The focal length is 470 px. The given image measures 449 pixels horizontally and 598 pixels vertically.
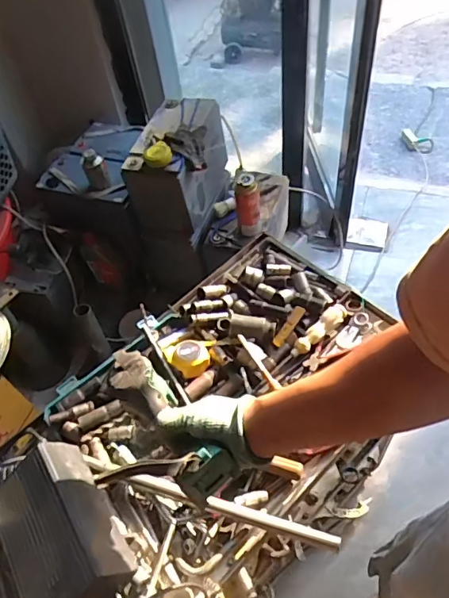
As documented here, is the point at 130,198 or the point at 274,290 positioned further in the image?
the point at 130,198

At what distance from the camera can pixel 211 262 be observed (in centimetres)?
139.4

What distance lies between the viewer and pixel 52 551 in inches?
22.26

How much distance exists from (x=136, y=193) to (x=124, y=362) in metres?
0.778

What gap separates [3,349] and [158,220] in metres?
0.517

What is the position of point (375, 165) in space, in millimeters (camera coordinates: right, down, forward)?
(687, -608, 2155)

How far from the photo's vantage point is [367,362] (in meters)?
0.412

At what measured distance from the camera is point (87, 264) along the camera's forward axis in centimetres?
143.5

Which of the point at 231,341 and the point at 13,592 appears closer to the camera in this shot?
the point at 13,592

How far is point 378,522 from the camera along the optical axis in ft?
4.184

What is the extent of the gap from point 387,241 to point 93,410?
141.3cm

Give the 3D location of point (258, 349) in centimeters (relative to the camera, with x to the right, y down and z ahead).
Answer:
(5.6, 8.4, 79.1)

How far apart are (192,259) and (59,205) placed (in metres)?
0.424

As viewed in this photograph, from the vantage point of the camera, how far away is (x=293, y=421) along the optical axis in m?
0.452

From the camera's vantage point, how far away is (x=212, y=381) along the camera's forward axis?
31.63 inches

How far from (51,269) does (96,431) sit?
0.740 meters

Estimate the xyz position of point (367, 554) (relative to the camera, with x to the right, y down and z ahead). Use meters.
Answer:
(0.366, 0.654, 1.211)

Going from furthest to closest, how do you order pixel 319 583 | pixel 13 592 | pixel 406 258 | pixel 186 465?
pixel 406 258, pixel 319 583, pixel 13 592, pixel 186 465

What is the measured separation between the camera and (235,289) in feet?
2.936

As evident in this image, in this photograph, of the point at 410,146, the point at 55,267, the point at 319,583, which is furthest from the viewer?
the point at 410,146

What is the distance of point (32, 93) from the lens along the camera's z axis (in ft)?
5.634

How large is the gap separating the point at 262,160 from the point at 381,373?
6.591 feet

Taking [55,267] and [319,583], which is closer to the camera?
[319,583]
